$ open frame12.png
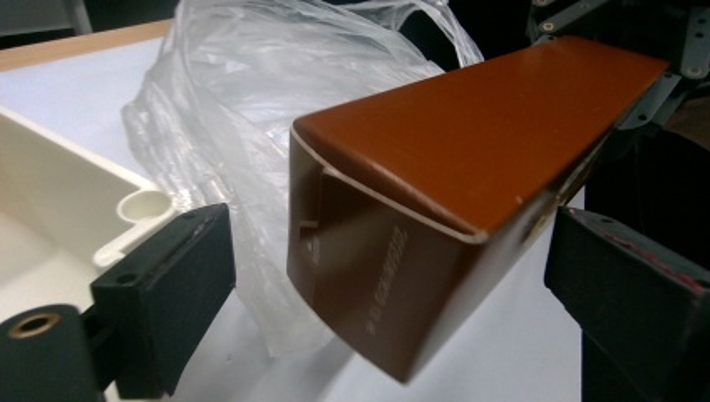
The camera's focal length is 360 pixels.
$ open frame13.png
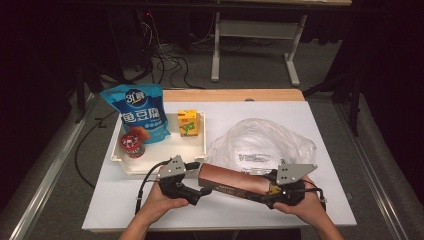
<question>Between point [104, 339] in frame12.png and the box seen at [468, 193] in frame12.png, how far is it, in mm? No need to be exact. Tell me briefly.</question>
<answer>Around 70 mm, point to point.</answer>
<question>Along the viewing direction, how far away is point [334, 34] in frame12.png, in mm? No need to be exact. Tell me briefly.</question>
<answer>Maybe 347 mm.</answer>
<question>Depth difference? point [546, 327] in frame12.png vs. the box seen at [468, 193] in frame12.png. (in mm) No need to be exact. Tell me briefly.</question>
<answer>Looks like 141 mm.</answer>
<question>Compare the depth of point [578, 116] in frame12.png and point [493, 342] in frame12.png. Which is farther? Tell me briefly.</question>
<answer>That would be point [493, 342] in frame12.png.</answer>
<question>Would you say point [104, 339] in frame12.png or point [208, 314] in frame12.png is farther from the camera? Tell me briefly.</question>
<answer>Point [208, 314] in frame12.png, I'd say.</answer>
